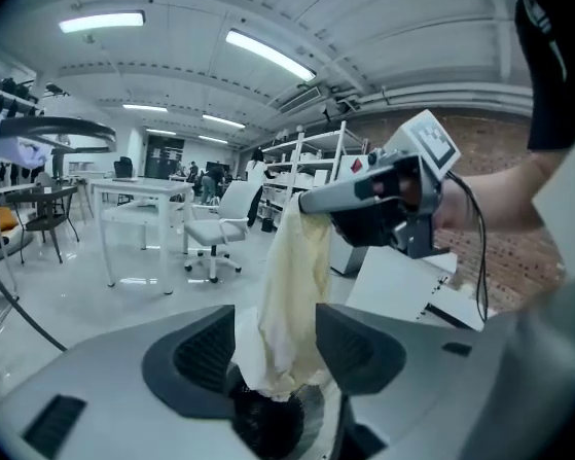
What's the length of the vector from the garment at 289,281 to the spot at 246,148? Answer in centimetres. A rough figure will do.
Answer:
about 573 centimetres
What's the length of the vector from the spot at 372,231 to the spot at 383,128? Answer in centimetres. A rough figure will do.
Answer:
about 285 centimetres
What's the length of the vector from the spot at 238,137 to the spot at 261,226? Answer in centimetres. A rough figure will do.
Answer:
about 354 centimetres
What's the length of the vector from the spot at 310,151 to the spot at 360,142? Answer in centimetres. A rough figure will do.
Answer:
about 120 centimetres
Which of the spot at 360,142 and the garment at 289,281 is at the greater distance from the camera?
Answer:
the spot at 360,142
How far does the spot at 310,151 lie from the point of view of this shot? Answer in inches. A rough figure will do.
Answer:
about 123 inches
